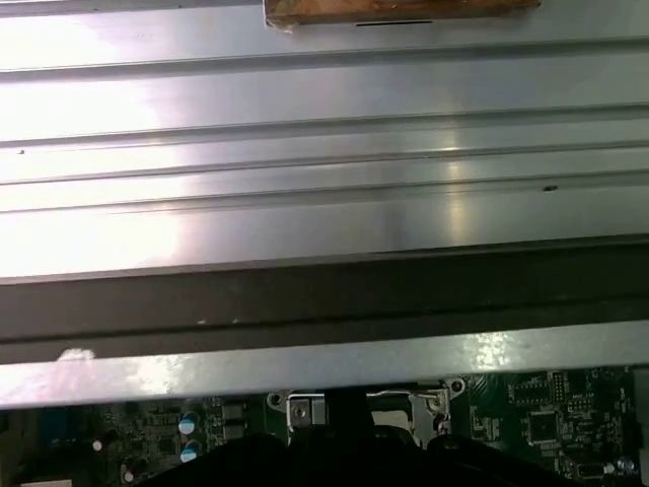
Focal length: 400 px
(1) Pixel (245, 49) closer than 600 mm to the lens? (Y/N)
Solution: Y.
(2) The slatted worktop at (304, 131) closer than 120 mm to the lens? (Y/N)
Solution: N.
(3) Pixel (384, 233) closer than 200 mm to the lens? (Y/N)
Solution: N.
